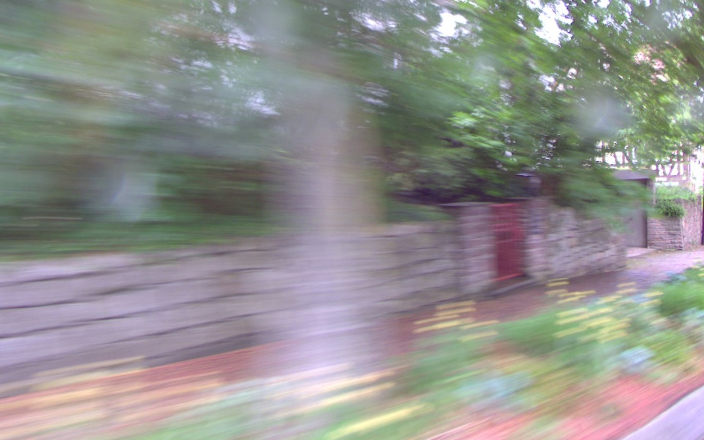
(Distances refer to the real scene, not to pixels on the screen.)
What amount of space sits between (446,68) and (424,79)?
169mm

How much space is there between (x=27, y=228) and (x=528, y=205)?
7792 mm

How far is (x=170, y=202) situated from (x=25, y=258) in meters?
1.29

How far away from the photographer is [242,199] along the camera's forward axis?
251 inches

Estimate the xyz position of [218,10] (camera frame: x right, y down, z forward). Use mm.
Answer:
(-432, -655, 1745)

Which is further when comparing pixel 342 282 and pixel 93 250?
pixel 342 282

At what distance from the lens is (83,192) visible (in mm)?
5675

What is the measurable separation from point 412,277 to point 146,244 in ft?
12.3

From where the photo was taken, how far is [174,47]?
2.12 metres

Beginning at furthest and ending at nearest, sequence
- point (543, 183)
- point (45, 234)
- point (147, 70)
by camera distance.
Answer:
point (543, 183) > point (45, 234) > point (147, 70)

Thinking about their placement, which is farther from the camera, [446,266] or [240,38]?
[446,266]

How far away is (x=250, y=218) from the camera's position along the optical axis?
6.06 metres

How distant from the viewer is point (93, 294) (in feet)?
15.6

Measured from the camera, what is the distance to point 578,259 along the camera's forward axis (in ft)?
36.8

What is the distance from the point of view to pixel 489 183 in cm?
1077

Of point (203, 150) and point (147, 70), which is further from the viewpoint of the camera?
point (147, 70)

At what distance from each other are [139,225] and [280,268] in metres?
1.57

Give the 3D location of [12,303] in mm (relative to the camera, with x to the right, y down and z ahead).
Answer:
(-2627, 623, 4322)

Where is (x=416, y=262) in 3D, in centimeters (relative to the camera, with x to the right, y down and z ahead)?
(95, 59, 769)

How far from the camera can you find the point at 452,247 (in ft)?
26.9

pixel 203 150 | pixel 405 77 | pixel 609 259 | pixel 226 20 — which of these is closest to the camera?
pixel 226 20

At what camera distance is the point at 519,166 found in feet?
37.2

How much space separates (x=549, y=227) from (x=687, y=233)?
480 inches
